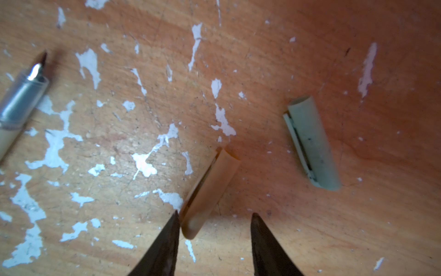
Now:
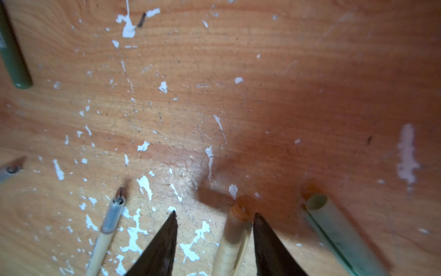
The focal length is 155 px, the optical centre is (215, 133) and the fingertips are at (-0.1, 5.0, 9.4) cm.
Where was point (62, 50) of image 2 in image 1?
out of view
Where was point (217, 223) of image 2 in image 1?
[189, 127]
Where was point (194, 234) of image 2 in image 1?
[156, 141]
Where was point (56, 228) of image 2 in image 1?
out of view
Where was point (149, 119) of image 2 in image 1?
out of view
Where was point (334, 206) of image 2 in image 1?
[313, 103]
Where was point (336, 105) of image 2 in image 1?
[332, 10]
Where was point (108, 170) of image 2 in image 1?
[18, 29]
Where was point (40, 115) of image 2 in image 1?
out of view
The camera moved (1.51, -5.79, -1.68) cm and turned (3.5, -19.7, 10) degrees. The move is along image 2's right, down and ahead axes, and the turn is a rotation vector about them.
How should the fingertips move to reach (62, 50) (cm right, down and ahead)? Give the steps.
In image 1: out of view, so can't triangulate
Estimated depth ≈ 12.2 cm
Right of the camera ≈ -12.1 cm
Down from the camera ≈ -6.2 cm
Offset = (right, down, depth) − fingertips = (-12.1, -6.2, 12.2) − (-0.1, 5.0, 9.4) = (-12.0, -11.2, 2.8) cm
Between the fingers? no
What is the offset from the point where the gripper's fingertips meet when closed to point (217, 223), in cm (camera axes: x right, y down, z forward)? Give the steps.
In image 1: (189, 127)
Lens distortion: small
Corrected for the turn = (189, 127) rotated by (-3.5, 19.7, -10) degrees = (243, 136)
Shift in y = 136 − 223 = -87 px
Pixels from centre = 136 − 133 = 3 px
Depth = (focal length × move down − pixels from centre × move ahead) / shift = (155 × (-5.79) − 3 × (-1.68)) / (-87) = (-897.45 − (-5.04)) / (-87) = -892.41 / (-87) = 10.3 cm
Right of the camera ≈ 0.1 cm
Down from the camera ≈ 5.6 cm
Offset = (right, down, depth) − fingertips = (0.1, 5.6, 10.3) − (-0.1, 5.0, 9.4) = (0.2, 0.6, 0.9) cm
Between the fingers? maybe
